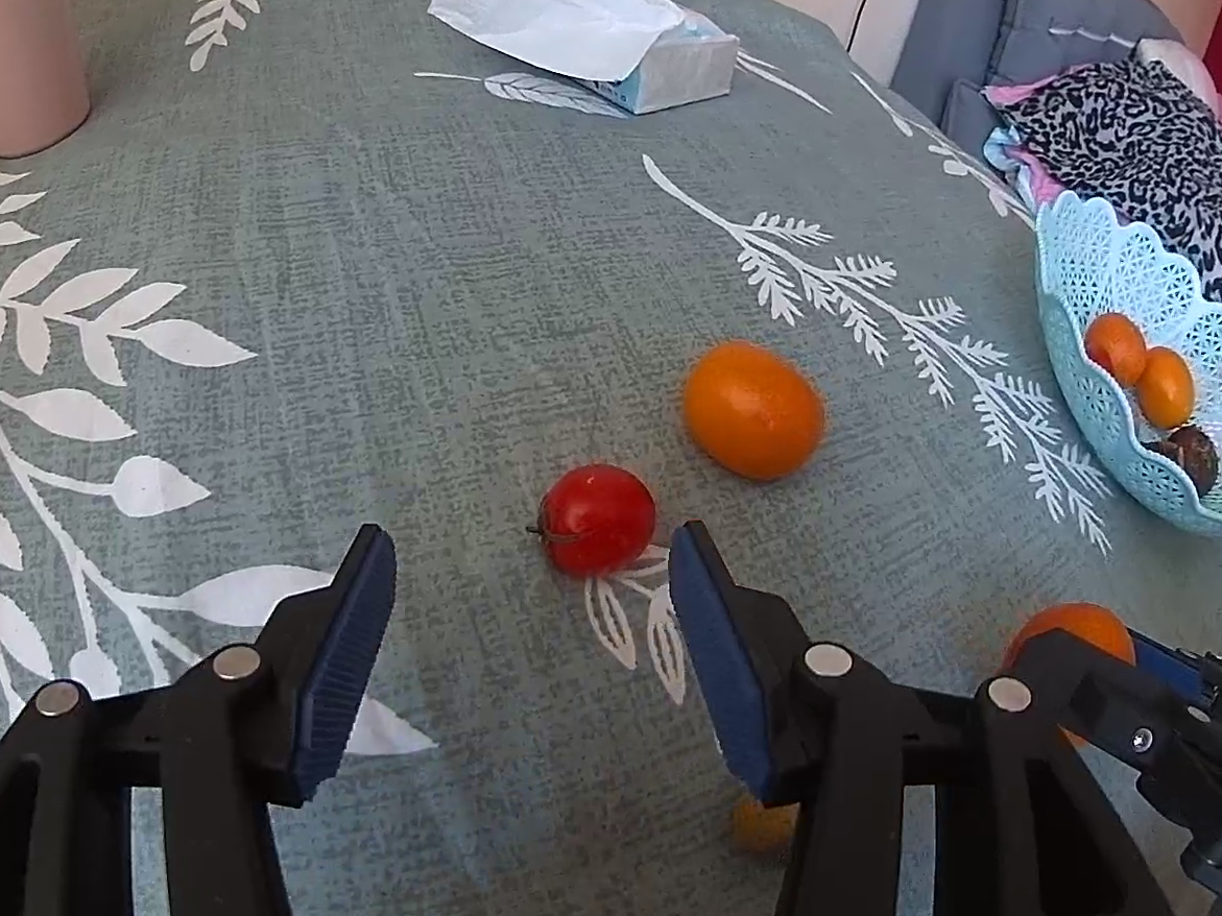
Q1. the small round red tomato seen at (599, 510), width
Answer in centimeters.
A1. Just about 2.7 cm.

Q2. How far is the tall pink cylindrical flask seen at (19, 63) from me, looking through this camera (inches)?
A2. It's roughly 8.2 in from the lens.

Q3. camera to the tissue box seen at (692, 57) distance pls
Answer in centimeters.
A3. About 31.2 cm.

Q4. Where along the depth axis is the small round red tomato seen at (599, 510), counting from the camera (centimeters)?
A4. It's about 14.3 cm away.

